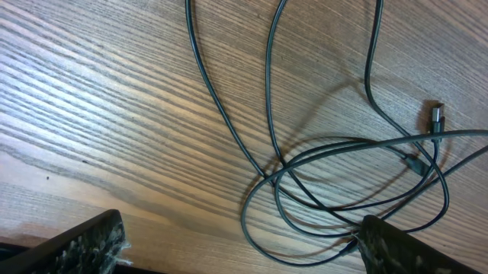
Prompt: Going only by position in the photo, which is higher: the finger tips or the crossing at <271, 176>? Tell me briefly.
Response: In the photo, the crossing at <271, 176> appears higher than the finger tips.

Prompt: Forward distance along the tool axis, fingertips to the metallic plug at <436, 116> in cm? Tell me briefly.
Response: About 12.4 cm.

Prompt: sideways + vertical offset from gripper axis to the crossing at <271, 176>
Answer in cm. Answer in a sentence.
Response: In the gripper's own frame, pointing the fingers straight at the crossing at <271, 176> calls for a shift of 2.4 cm right and 5.8 cm down.

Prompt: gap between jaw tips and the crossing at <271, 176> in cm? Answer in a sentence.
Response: The fingertips are 13.1 cm from the crossing at <271, 176>.

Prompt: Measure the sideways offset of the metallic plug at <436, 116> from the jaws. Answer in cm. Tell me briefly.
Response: 16.3 cm right, roughly.

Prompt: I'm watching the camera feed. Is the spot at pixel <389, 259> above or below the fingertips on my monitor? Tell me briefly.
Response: In the photo, the spot at pixel <389, 259> is below the fingertips.

